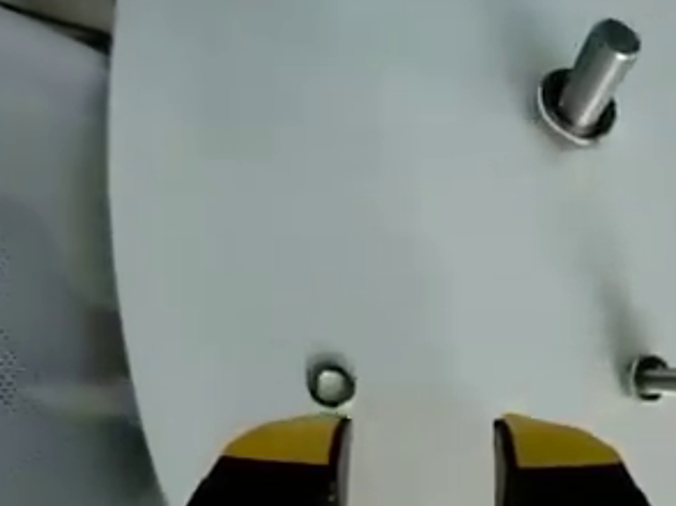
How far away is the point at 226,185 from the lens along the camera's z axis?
0.708 ft

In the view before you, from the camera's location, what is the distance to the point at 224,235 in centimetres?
21.0

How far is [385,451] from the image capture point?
0.181 metres

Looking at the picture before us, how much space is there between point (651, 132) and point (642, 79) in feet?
0.099

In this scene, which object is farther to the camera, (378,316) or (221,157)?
(221,157)

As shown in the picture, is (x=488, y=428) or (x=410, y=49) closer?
(x=488, y=428)

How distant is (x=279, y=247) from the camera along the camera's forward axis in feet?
0.674

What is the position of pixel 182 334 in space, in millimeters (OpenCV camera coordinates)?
(-68, 36, 204)

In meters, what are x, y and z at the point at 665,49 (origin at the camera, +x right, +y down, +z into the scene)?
(0.170, -0.105, 0.198)

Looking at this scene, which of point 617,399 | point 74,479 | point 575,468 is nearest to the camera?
point 575,468

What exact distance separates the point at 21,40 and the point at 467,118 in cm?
23.6

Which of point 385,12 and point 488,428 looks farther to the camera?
point 385,12

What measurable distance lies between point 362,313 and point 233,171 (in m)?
0.086

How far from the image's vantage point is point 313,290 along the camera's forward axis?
0.653 feet

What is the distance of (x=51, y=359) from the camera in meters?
0.206

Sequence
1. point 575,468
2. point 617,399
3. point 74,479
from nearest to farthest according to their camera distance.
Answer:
point 575,468 < point 617,399 < point 74,479

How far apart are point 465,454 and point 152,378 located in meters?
0.135

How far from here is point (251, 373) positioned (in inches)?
7.71

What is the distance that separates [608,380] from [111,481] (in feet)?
0.738

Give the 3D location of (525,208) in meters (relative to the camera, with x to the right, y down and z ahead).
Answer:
(0.078, -0.018, 0.193)

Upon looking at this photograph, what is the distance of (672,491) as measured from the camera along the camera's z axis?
0.511ft

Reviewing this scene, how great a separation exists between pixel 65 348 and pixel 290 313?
0.118m

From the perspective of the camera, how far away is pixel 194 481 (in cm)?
18.9
